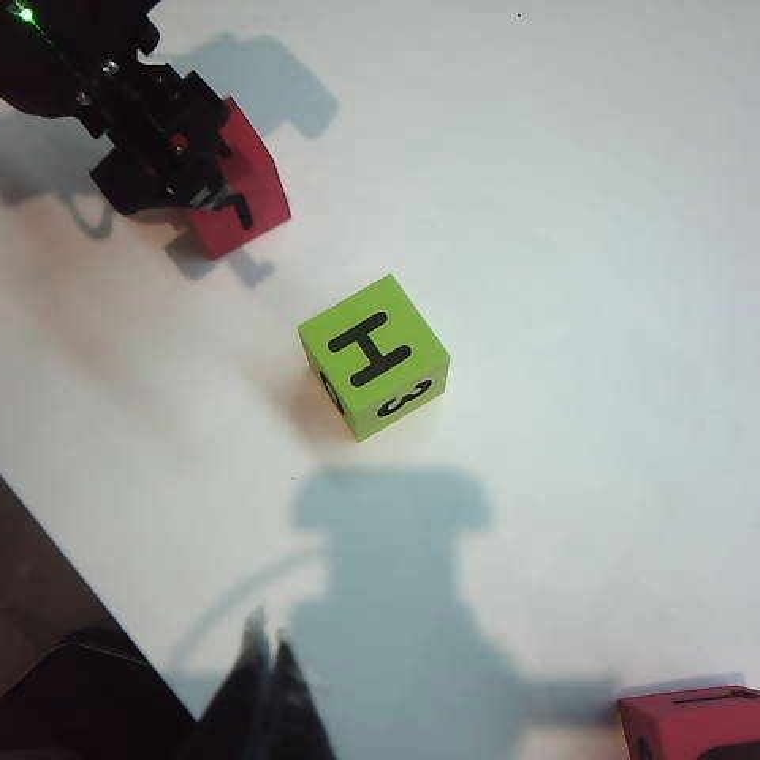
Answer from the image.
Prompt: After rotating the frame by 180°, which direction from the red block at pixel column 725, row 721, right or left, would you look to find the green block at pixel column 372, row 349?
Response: right

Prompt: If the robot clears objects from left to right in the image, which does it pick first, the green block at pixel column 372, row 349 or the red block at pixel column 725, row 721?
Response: the green block

